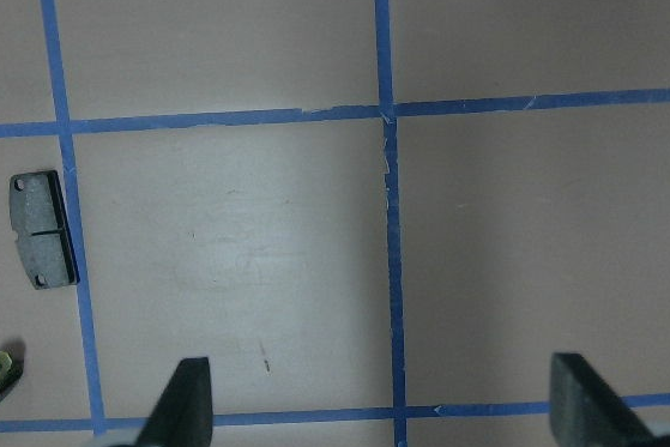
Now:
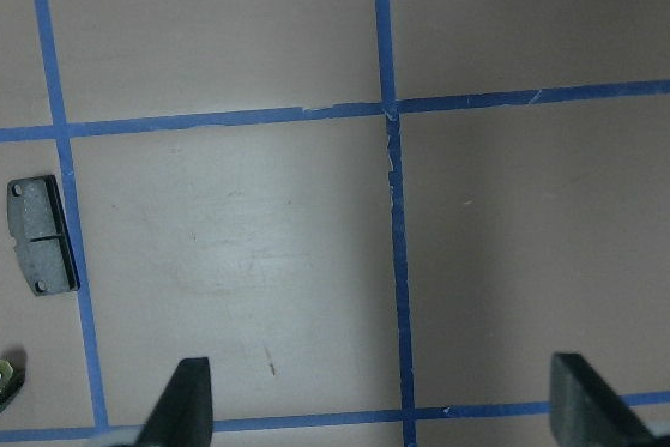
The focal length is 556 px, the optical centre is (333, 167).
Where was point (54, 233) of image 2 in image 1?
[55, 227]
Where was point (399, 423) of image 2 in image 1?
[390, 421]
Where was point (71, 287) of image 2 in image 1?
[70, 280]
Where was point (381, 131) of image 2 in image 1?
[378, 133]
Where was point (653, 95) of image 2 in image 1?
[646, 103]
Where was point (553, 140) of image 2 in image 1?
[546, 146]
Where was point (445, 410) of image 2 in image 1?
[435, 409]
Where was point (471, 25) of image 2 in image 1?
[469, 32]
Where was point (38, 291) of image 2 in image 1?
[38, 285]
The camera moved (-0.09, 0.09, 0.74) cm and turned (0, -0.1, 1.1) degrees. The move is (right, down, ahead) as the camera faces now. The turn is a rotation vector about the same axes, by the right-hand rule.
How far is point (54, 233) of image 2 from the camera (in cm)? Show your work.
Same point in image 1: (55, 227)
Lens distortion: small
Corrected for the turn = (55, 227) rotated by (0, 0.1, -1.1) degrees = (57, 232)
Shift in x = 57 − 54 = 3 px, too small to triangulate
Depth by eye ≈ 40.6 cm
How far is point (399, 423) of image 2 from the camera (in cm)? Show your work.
Same point in image 1: (390, 421)
Lens distortion: small
Corrected for the turn = (390, 421) rotated by (0, 0.1, -1.1) degrees = (396, 420)
Shift in x = 396 − 399 = -3 px, too small to triangulate
Depth by eye ≈ 43.6 cm
